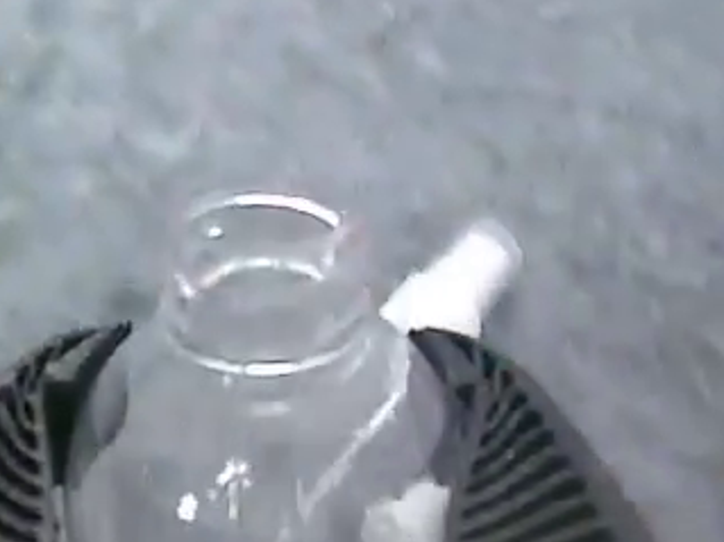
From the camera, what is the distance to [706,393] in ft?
0.893

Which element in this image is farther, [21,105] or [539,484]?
[21,105]

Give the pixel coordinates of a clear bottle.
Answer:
(250, 311)

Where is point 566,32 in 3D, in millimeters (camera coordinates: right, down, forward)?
(62, -73, 310)

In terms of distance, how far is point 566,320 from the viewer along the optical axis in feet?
0.884

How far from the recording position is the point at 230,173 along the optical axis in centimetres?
25.8

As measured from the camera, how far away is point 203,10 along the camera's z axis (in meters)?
0.276

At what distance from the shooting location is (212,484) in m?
0.126

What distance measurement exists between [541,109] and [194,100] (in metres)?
0.100

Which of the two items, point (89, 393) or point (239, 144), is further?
point (239, 144)

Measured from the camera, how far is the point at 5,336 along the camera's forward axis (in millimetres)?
227

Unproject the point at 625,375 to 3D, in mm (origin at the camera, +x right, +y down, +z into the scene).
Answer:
(67, 26, 268)

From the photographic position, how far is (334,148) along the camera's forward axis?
270mm

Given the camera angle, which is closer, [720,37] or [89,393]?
[89,393]

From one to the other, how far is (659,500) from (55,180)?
165mm

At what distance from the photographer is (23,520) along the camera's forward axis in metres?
0.094

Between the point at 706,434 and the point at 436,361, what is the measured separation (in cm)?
16.4

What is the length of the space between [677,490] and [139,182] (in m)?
0.151
